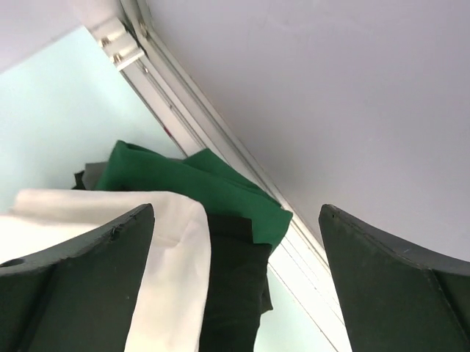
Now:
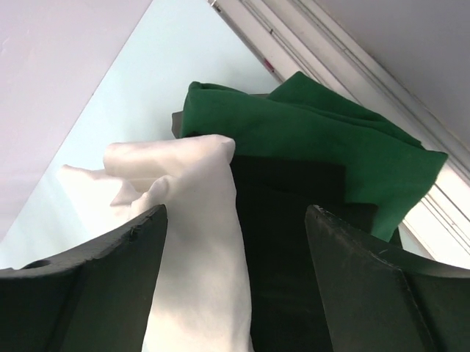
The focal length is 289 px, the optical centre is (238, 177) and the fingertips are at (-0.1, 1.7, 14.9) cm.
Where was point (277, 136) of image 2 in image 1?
[196, 195]
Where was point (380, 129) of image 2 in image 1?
[261, 195]
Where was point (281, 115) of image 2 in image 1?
[200, 179]
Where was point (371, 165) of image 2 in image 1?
[259, 219]
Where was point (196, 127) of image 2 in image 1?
[124, 181]
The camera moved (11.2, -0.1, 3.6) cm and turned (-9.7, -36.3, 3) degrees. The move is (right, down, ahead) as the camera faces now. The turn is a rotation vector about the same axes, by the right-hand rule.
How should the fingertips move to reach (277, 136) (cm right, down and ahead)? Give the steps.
Match in image 1: (196, 195)
Lens distortion: small
Without the rotation = (196, 195) rotated by (9.7, 36.3, -3) degrees = (392, 140)
Parallax in x = 392 - 277 = 115 px
Pixels from centre = 392 - 238 = 154 px
Depth = (focal length * move right - pixels from centre * move ahead) / parallax = (289 * 11.2 - 154 * 3.6) / 115 = (3236.8 - 554.4) / 115 = 2682.4 / 115 = 23.3 cm
Right of the camera = (x - centre x) * depth / focal length = (277 - 238) * 23.3 / 289 = 3.1 cm
Down from the camera = (y - centre y) * depth / focal length = (136 - 177) * 23.3 / 289 = -3.3 cm
From the fingertips = (right, down, depth) - fingertips = (3.1, -3.3, 23.3) - (-0.1, 1.7, 14.9) = (3.2, -5.0, 8.4) cm
Between the fingers? no
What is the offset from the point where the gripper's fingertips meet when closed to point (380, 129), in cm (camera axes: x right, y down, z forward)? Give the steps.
Match in image 1: (261, 195)
Lens distortion: small
Without the rotation = (261, 195) rotated by (9.7, 36.3, -3) degrees = (489, 134)
Parallax in x = 489 - 380 = 109 px
Pixels from centre = 489 - 238 = 251 px
Depth = (focal length * move right - pixels from centre * move ahead) / parallax = (289 * 11.2 - 251 * 3.6) / 109 = (3236.8 - 903.6) / 109 = 2333.2 / 109 = 21.4 cm
Right of the camera = (x - centre x) * depth / focal length = (380 - 238) * 21.4 / 289 = 10.5 cm
Down from the camera = (y - centre y) * depth / focal length = (129 - 177) * 21.4 / 289 = -3.6 cm
From the fingertips = (right, down, depth) - fingertips = (10.5, -3.6, 21.4) - (-0.1, 1.7, 14.9) = (10.6, -5.3, 6.5) cm
Between the fingers? no
